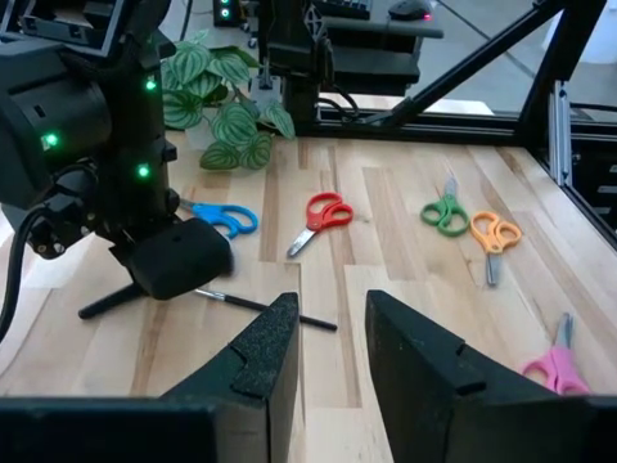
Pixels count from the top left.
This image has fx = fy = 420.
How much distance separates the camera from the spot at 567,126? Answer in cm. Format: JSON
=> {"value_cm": 60.1}
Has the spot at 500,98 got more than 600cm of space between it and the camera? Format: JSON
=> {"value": false}
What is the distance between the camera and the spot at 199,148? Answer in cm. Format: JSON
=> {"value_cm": 52.8}
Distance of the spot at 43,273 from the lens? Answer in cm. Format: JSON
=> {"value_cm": 38.8}
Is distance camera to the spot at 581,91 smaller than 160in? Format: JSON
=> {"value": true}
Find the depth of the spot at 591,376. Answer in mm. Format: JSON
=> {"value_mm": 348}
